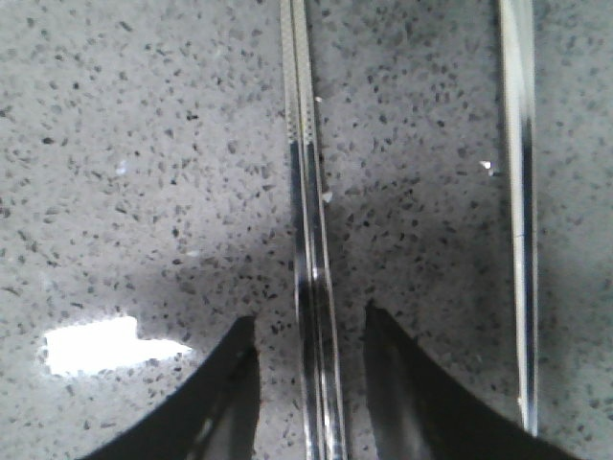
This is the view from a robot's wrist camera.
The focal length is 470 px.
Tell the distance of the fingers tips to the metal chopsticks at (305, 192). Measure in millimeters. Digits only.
43
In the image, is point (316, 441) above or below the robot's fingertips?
below
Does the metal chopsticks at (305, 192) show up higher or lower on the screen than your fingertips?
higher
